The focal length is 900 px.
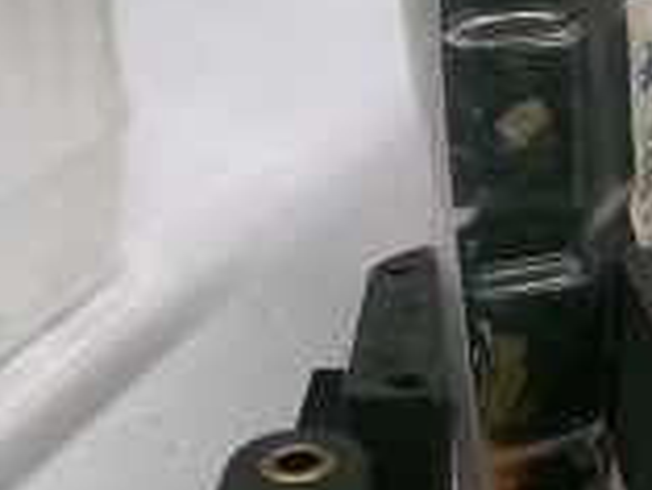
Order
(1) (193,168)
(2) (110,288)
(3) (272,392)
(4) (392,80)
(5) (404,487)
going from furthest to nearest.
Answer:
1. (4) (392,80)
2. (1) (193,168)
3. (2) (110,288)
4. (3) (272,392)
5. (5) (404,487)

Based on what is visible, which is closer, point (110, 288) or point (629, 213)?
point (629, 213)

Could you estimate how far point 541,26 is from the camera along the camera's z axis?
0.084m

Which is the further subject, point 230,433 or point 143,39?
point 143,39

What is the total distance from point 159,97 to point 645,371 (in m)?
0.305

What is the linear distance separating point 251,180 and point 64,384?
107mm

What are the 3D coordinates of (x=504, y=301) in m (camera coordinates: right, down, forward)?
(0.018, 0.006, 0.089)

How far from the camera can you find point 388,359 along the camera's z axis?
0.275 ft

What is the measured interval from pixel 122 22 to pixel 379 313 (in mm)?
357

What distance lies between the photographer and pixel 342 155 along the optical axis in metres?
0.337

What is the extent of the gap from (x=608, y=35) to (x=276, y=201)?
0.227 metres

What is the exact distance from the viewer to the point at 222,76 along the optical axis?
38.2cm

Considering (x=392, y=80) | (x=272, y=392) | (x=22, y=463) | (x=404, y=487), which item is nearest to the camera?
(x=404, y=487)

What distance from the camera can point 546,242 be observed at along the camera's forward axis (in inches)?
3.49

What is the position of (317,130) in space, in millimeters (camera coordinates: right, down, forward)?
(-2, -44, 351)

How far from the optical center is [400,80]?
391mm

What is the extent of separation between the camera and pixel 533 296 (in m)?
0.089

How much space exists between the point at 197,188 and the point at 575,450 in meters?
0.236

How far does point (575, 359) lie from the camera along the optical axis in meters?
0.091

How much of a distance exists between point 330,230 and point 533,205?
8.35 inches

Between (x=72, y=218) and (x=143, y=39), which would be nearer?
(x=72, y=218)

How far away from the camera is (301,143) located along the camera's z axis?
34.3 centimetres

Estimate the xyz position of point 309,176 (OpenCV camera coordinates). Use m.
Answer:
(-0.005, -0.024, 0.325)
